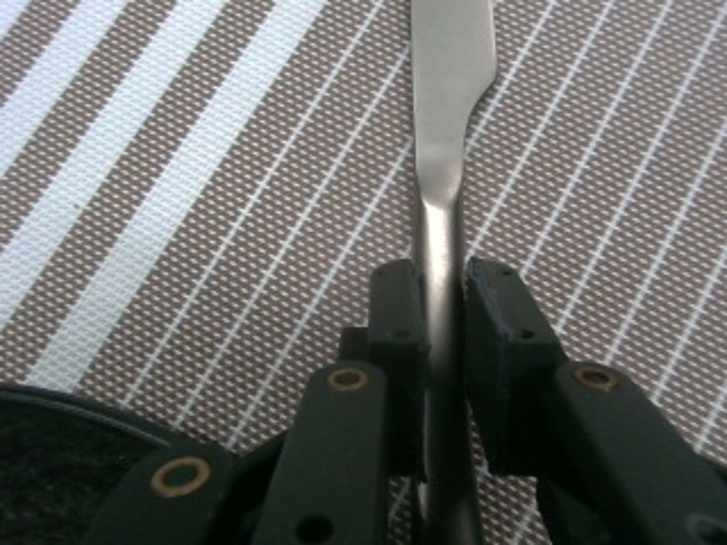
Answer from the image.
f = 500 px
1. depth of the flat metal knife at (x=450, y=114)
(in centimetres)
9.8 cm
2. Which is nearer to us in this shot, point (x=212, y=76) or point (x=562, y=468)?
Point (x=562, y=468)
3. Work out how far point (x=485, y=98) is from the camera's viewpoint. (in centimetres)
11.0 cm
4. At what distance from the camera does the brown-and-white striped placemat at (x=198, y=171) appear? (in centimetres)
12.1 cm
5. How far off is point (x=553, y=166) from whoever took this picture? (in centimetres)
11.4 cm
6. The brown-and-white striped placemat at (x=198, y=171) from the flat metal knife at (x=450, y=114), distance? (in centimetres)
6.2 cm
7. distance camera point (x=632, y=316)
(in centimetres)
10.8 cm
